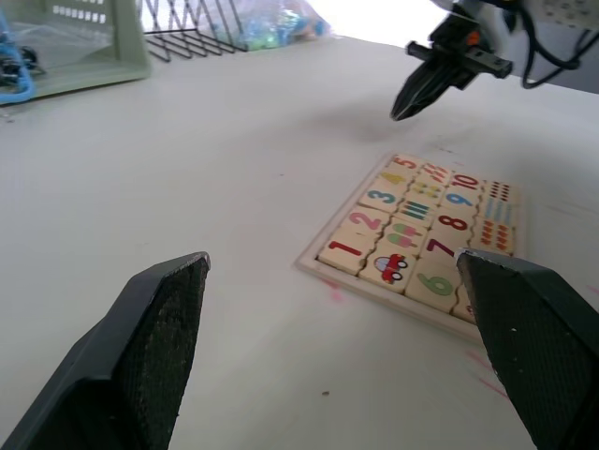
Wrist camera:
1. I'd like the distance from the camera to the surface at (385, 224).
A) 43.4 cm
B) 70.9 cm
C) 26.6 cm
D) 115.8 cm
C
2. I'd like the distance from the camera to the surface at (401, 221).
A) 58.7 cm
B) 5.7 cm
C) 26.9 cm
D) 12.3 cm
C
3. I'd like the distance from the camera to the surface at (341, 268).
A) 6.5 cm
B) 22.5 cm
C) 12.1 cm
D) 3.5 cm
B
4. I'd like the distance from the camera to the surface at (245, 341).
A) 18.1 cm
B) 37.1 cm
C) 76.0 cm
A
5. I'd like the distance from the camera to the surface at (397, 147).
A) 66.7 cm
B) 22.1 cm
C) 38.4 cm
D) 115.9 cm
C
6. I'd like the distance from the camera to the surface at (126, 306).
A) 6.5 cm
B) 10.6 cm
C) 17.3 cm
A
